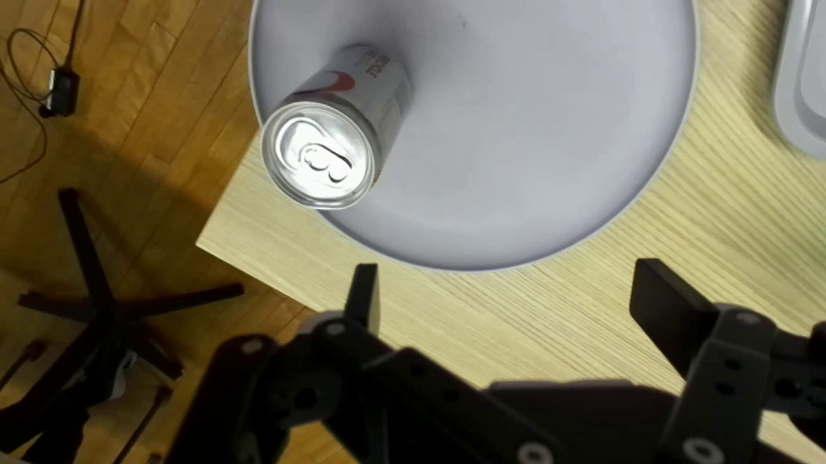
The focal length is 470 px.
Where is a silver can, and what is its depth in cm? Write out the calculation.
Pixel: (344, 122)
Edges: (294, 91), (384, 161)
Size in pixels = √((384 − 294)² + (161 − 91)²) = 114 px
Physical size ≈ 5.3 cm
Depth = focal length × physical size / size in pixels = 470 × 5.3 / 114 = 21.9 cm
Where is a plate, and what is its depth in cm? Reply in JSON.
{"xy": [528, 149], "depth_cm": 31.2}
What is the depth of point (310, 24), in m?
0.280
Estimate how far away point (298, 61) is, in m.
0.294
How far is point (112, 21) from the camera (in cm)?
110.4
